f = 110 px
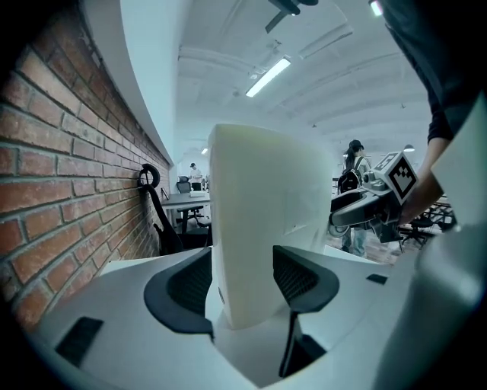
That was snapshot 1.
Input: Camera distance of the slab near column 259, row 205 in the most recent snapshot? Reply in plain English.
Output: I'd say 10.6 centimeters.
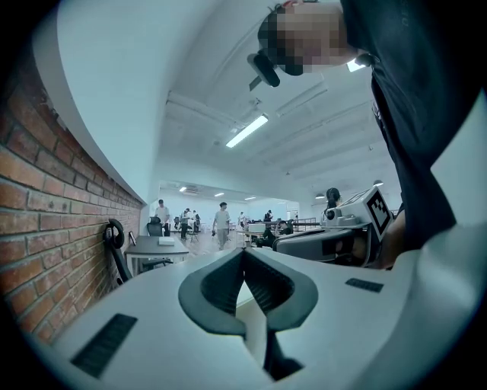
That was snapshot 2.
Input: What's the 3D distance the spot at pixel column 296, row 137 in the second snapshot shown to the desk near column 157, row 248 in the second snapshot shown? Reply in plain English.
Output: Approximately 391.5 centimeters.
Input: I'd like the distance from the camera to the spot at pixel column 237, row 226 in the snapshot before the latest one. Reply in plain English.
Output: Roughly 10.0 centimeters.
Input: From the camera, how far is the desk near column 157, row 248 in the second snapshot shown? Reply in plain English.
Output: I'd estimate 126.7 centimeters.
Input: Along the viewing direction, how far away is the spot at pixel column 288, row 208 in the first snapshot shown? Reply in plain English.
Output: 11.5 centimeters.
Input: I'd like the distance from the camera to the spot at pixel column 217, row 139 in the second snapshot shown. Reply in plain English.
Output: Looks like 273.4 centimeters.
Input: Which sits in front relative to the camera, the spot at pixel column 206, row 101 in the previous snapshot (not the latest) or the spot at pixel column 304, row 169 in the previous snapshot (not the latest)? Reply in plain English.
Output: Looks like the spot at pixel column 304, row 169 in the previous snapshot (not the latest).
